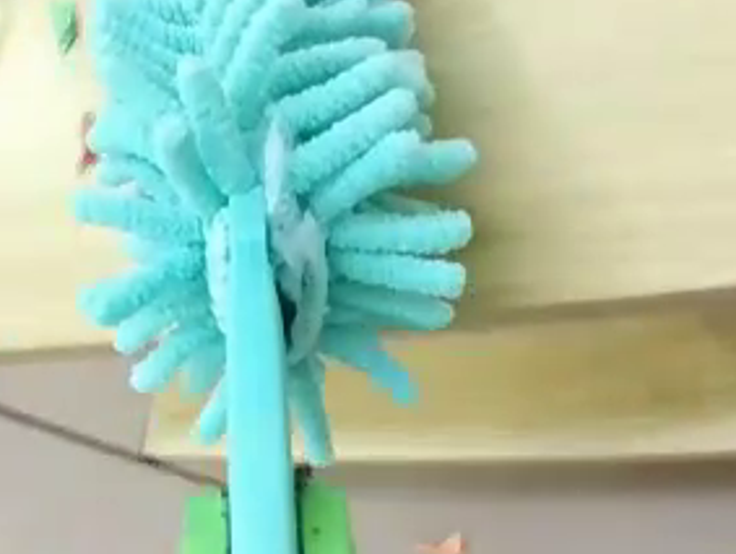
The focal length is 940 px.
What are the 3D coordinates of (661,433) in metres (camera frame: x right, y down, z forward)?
(0.122, 0.063, 0.369)

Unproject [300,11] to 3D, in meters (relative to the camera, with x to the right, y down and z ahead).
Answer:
(-0.012, -0.052, 0.177)

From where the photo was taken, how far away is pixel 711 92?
0.704ft

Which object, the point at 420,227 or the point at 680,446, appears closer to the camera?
the point at 420,227

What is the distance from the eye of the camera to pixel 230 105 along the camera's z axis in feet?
0.55

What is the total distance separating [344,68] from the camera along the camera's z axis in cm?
17.7

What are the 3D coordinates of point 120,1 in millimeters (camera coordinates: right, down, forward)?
(-53, -60, 191)

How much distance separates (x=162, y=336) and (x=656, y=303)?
111mm

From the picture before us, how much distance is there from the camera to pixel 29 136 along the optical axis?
1.162ft

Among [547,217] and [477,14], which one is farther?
[477,14]

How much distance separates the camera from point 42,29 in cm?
38.0

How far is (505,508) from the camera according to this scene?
0.56 metres

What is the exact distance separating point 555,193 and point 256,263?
0.320 ft

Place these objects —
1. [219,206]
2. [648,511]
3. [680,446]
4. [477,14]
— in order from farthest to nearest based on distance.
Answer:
[648,511] → [680,446] → [477,14] → [219,206]

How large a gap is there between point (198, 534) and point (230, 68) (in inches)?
3.47

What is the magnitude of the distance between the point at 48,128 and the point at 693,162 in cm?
24.7

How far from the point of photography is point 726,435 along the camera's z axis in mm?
354

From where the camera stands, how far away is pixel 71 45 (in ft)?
1.19

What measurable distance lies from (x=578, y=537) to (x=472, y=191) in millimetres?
353

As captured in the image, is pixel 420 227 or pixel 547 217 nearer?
pixel 420 227

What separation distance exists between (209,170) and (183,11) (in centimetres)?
4.3

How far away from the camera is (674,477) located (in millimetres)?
515

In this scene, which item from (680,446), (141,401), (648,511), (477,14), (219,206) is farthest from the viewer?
(141,401)
